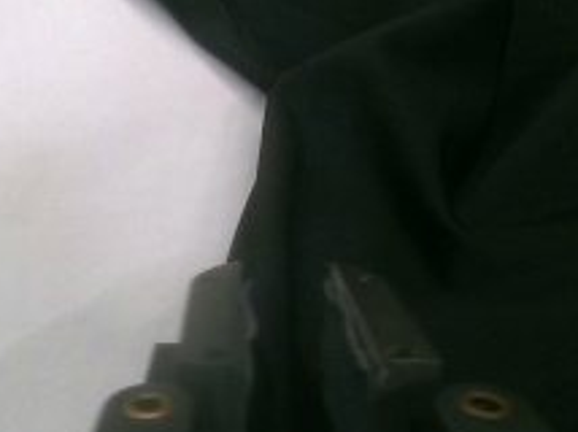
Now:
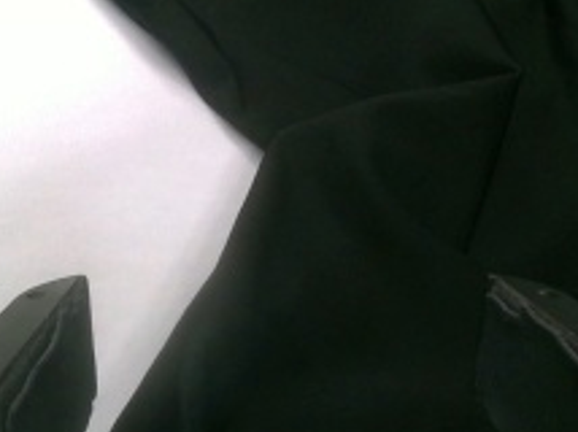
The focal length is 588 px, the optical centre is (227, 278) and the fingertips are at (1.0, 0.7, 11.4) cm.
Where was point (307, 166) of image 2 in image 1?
[312, 108]
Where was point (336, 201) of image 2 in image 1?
[343, 141]
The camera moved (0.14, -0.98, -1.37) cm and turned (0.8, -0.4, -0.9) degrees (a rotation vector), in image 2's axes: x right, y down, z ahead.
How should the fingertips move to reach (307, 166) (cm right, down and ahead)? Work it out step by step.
Same point in image 1: (312, 108)
Lens distortion: small
With the camera's turn undone = (312, 108) rotated by (-0.8, 0.4, 0.9) degrees = (318, 118)
Shift in y = 118 - 166 = -48 px
Pixels from centre = 118 - 278 = -160 px
Depth = (focal length × move down - pixels from centre × move ahead) / shift = (588 × (-0.98) - (-160) × (-1.37)) / (-48) = (-576.24 - 219.2) / (-48) = -795.44 / (-48) = 16.6 cm
Right of the camera = (x - centre x) × depth / focal length = (307 - 227) × 16.6 / 588 = 2.3 cm
Down from the camera = (y - centre y) × depth / focal length = (166 - 278) × 16.6 / 588 = -3.2 cm
Offset = (right, down, depth) - fingertips = (2.3, -3.2, 16.6) - (1.0, 0.7, 11.4) = (1.3, -3.9, 5.2) cm
Between the fingers? no
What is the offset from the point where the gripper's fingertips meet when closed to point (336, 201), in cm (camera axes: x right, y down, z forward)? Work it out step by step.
Same point in image 1: (343, 141)
Lens distortion: small
With the camera's turn undone = (343, 141) rotated by (-0.8, 0.4, 0.9) degrees = (349, 151)
Shift in y = 151 - 201 = -50 px
Pixels from centre = 151 - 278 = -127 px
Depth = (focal length × move down - pixels from centre × move ahead) / shift = (588 × (-0.98) - (-127) × (-1.37)) / (-50) = (-576.24 - 173.99) / (-50) = -750.23 / (-50) = 15.0 cm
Right of the camera = (x - centre x) × depth / focal length = (336 - 227) × 15.0 / 588 = 2.8 cm
Down from the camera = (y - centre y) × depth / focal length = (201 - 278) × 15.0 / 588 = -2.0 cm
Offset = (right, down, depth) - fingertips = (2.8, -2.0, 15.0) - (1.0, 0.7, 11.4) = (1.8, -2.7, 3.6) cm
Between the fingers? no
